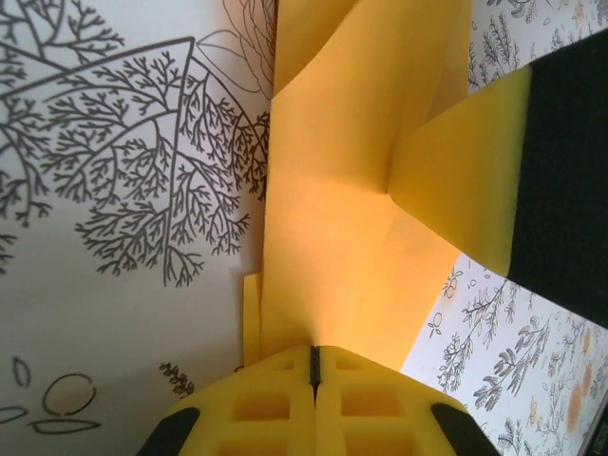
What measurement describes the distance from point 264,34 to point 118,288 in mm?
62

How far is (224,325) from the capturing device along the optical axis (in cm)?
8.1

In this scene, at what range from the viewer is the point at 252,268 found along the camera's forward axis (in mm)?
84

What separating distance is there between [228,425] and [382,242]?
0.224 feet

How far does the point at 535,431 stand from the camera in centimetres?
23.4

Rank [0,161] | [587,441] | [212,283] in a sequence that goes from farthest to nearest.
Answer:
1. [587,441]
2. [212,283]
3. [0,161]

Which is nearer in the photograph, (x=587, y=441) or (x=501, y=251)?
(x=501, y=251)

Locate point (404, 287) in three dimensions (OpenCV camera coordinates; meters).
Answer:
(0.032, 0.019, 0.122)

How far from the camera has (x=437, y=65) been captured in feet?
0.407

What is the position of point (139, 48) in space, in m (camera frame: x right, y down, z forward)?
(-0.030, -0.032, 0.065)

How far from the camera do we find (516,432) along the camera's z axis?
21.0 cm

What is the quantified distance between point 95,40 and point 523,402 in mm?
261

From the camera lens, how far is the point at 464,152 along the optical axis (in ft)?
0.231

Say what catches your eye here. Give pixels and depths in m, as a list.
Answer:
- floral tablecloth [124,190]: 0.066 m

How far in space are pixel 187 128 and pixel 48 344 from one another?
1.75 inches

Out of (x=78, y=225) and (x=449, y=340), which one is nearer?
(x=78, y=225)

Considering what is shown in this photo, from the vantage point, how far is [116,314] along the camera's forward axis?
6.6cm

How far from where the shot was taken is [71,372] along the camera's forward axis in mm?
62
